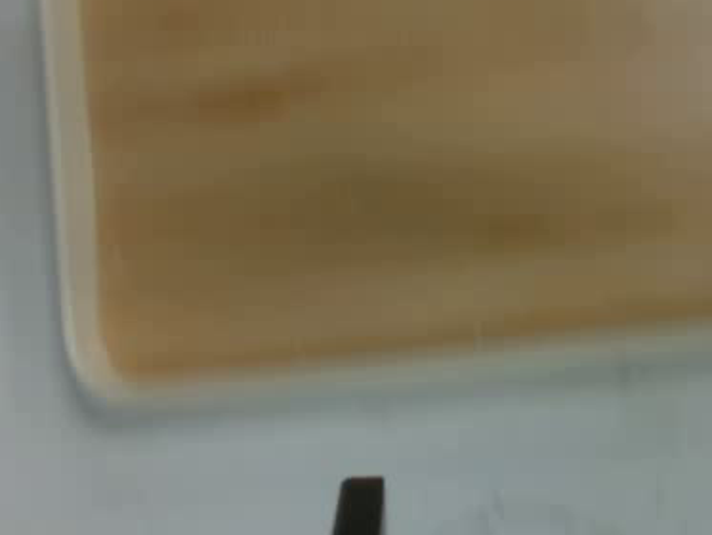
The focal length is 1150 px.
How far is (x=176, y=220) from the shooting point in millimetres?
396

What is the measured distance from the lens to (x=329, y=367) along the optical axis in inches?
15.05

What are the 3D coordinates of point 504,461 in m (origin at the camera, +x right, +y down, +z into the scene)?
(0.048, 0.063, 0.369)

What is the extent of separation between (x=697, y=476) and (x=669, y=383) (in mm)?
31

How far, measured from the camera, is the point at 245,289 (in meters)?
0.39

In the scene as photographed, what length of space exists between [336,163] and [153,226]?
0.217 ft

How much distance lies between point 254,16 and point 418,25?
56 millimetres

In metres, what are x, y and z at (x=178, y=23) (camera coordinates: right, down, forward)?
(-0.060, -0.083, 0.404)

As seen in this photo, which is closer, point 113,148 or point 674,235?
point 674,235

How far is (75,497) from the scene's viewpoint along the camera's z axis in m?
0.40

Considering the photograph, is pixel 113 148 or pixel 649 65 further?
pixel 113 148

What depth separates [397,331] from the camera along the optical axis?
37.7cm

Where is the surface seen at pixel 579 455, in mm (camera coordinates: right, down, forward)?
(72, 61, 365)

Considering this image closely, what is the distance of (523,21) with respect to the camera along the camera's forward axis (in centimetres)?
38.0

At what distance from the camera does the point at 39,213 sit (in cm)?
41.2

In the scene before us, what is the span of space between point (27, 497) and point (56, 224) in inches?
3.67

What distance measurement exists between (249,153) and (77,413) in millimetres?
106

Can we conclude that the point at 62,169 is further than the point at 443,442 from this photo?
Yes

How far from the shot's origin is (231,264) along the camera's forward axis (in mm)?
390

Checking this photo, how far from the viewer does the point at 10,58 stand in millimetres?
423

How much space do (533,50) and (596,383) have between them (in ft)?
0.36
